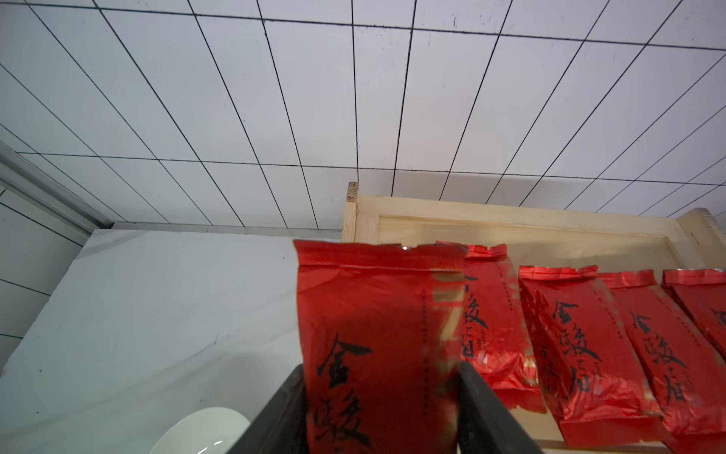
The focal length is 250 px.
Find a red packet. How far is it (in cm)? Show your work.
Position in the image: (379, 297)
Edge pixels: (301, 347), (459, 351)
Apparent size = √((459 − 301)² + (351 − 347)²) = 158 px
Real size ≈ 4.2 cm
Depth = focal length × real size / apparent size = 250 × 4.2 / 158 = 6.6 cm
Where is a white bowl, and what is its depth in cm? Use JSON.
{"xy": [208, 432], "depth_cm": 28.3}
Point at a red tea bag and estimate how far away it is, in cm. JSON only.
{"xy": [495, 339], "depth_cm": 14.5}
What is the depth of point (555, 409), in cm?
14.4
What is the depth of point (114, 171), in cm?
37.5
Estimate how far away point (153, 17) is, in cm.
22.5
